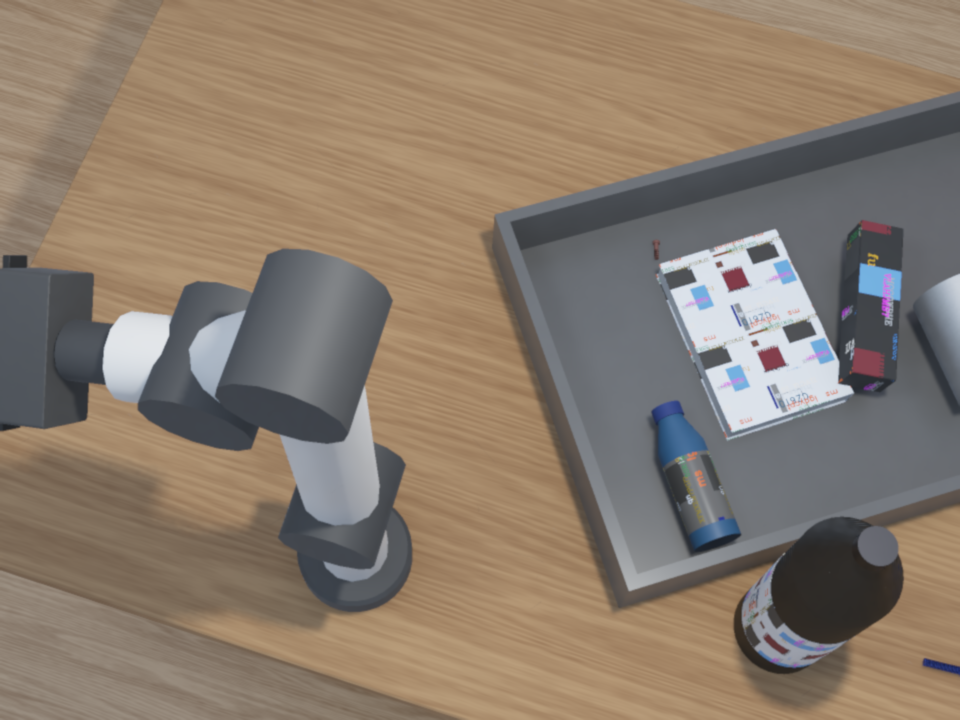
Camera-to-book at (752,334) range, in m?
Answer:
1.35
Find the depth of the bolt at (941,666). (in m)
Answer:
1.25
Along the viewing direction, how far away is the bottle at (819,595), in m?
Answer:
1.03
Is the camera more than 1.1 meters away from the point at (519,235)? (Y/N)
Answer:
Y
